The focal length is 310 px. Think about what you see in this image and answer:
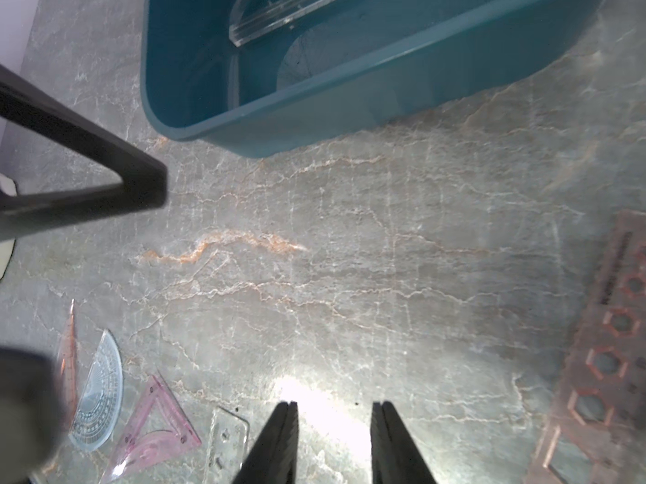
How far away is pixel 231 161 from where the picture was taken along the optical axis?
0.24 m

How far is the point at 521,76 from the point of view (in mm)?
148

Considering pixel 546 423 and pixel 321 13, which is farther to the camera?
pixel 321 13

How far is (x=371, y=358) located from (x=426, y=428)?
4.1cm

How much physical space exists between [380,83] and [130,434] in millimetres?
310

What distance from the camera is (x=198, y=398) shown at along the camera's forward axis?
0.23 m

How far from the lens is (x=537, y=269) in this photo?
0.14 m

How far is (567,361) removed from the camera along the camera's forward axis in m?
0.13

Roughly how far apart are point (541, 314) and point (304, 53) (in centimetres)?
20.8

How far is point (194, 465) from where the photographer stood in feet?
0.73

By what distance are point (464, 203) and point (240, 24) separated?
0.22 metres

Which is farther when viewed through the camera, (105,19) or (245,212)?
(105,19)

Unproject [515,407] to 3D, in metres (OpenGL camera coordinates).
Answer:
(0.089, -0.071, -0.138)

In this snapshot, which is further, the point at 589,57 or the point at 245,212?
the point at 245,212

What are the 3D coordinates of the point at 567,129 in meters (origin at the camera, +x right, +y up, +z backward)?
(0.115, 0.049, -0.142)

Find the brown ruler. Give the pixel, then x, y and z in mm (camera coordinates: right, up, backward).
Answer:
(618, 356), at (123, -44, -124)

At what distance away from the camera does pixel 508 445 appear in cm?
13.7

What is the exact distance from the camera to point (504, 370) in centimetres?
14.2
